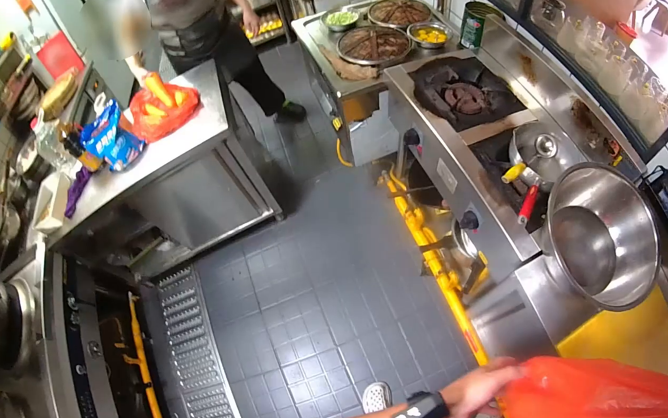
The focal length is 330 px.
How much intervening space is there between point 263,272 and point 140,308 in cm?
75.8

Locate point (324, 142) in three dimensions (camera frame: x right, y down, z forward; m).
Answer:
(-0.057, -0.384, 1.860)

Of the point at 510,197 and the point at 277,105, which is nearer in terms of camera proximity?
the point at 510,197

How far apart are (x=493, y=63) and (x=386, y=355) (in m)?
1.241

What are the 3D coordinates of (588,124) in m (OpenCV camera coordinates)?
(0.705, -0.257, 0.689)

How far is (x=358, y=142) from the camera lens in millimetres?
1275

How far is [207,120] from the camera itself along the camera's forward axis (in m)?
1.039

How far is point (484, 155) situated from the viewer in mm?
795

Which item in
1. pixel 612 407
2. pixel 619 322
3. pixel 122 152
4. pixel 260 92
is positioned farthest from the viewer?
pixel 260 92

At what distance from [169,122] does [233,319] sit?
944 mm

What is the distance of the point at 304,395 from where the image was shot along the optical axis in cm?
126.3

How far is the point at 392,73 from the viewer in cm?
98.3

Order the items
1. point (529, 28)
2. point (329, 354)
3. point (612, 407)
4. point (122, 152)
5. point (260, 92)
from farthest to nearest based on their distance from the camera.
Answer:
1. point (260, 92)
2. point (329, 354)
3. point (122, 152)
4. point (529, 28)
5. point (612, 407)

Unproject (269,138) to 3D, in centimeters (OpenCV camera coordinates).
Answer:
(-40.9, -43.9, 197.8)

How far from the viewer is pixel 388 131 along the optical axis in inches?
49.17

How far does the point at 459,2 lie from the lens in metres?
1.173

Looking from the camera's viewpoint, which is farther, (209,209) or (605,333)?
(209,209)

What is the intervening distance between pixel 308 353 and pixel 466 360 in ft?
2.316

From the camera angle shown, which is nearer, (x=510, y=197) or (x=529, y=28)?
(x=510, y=197)

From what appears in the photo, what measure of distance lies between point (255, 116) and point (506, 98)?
1679 millimetres

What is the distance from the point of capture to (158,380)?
1.363 metres

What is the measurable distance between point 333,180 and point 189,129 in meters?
0.908

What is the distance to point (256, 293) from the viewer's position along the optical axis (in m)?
1.521
